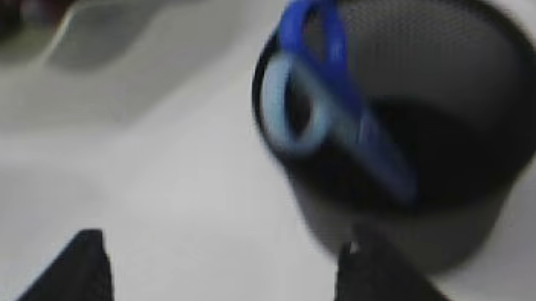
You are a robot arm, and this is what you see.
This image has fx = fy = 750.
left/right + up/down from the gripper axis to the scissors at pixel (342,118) Right by 43 millimeters / down by 37 millimeters.
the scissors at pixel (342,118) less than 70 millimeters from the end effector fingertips No.
